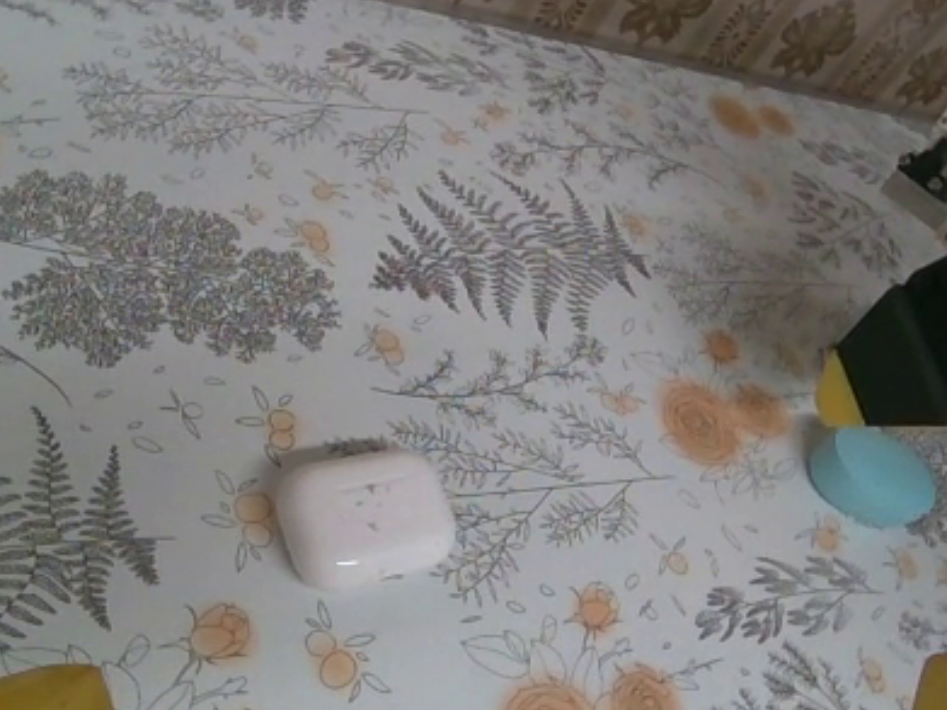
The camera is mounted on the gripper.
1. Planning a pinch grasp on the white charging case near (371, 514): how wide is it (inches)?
2.3 inches.
